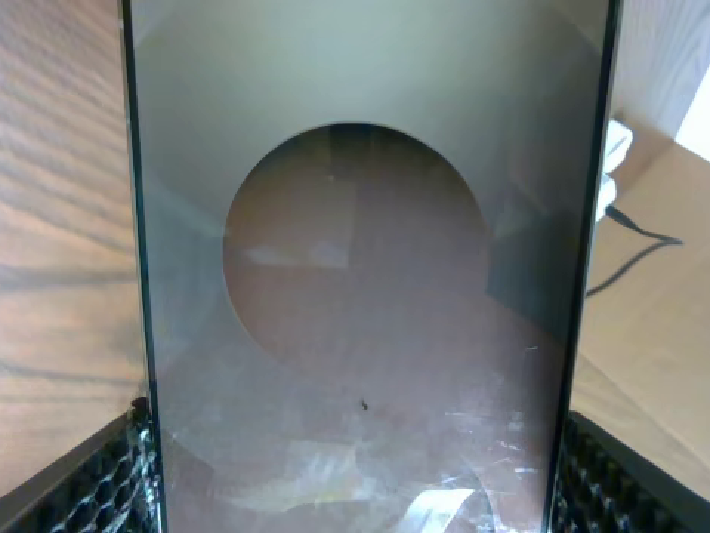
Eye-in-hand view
How much more remote from the camera is the spot at pixel 51,323 than the phone @ 361,296 (cm)? Use a full sentence.
The camera's distance to the spot at pixel 51,323 is greater than its distance to the phone @ 361,296 by 12 cm.
Can you tell how far the spot at pixel 414,83 is from the camera (cm)? Use a full sentence.
From where the picture was taken, the spot at pixel 414,83 is about 8 cm away.
Based on this photo, what's the distance between the phone @ 361,296 and the spot at pixel 107,203 (cm)? Use a full sentence.
The distance of the phone @ 361,296 from the spot at pixel 107,203 is about 14 cm.
quick q: the spot at pixel 107,203 farther from cam than the spot at pixel 230,131?
yes
What's the extra depth of the spot at pixel 53,262 beyond the spot at pixel 388,444 (cm)? Use a full sentence.
With the spot at pixel 388,444 set to zero depth, the spot at pixel 53,262 sits at 9 cm.
Quick one: depth of the spot at pixel 132,299 (cm)? Use a full sentence.
The spot at pixel 132,299 lies at roughly 23 cm from the camera.
What is the Euclidean distance between the spot at pixel 388,444 and the spot at pixel 53,262 (cm)? Use a full sentence.
The distance of the spot at pixel 388,444 from the spot at pixel 53,262 is about 16 cm.
